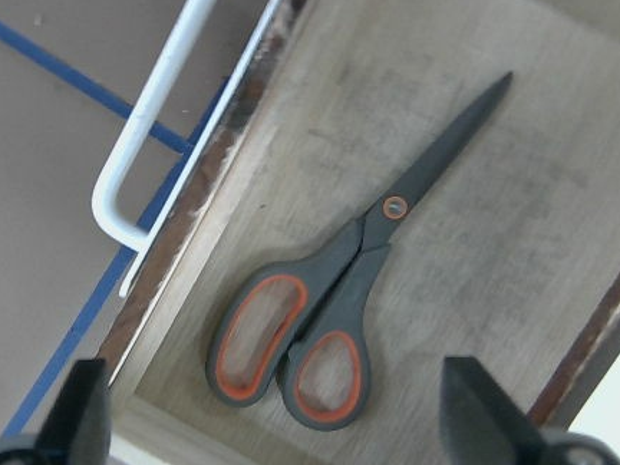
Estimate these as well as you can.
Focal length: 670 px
Quick one: depth of the scissors at (297,309) in cm? Answer in JSON.
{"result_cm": 30.6}

Quick one: depth of the blade at (383,218) in cm? Answer in JSON.
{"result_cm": 30.5}

State the lateral offset of the scissors at (297,309) with respect to the gripper tips. I need it in cm. Answer in JSON. Count left as positive.
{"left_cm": -1.7}

If I want the fingers aimed exactly at the blade at (383,218), how do I shift them without going forward in cm? Answer in JSON. Count left and down as positive.
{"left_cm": -5.6, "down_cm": -0.4}

